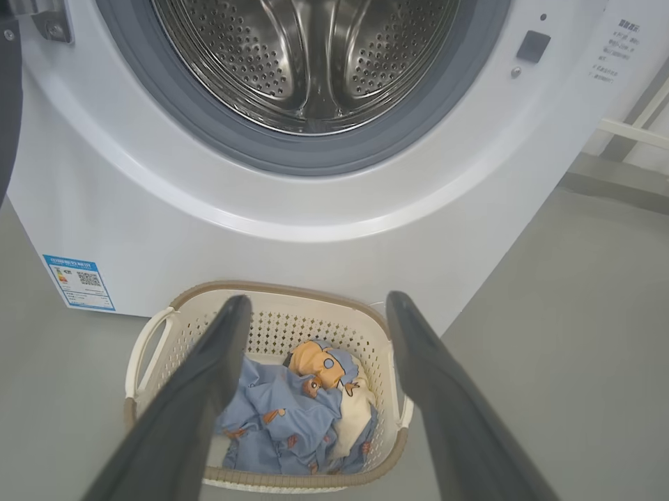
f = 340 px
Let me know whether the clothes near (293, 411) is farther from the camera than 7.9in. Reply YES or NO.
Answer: YES.
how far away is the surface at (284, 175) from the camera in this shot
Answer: 35.7cm.
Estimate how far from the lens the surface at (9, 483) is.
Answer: 34.0cm.
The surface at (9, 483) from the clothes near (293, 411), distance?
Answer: 31.9cm.
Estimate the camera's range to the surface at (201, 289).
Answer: 41.3cm.
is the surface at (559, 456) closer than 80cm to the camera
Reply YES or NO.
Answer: YES.
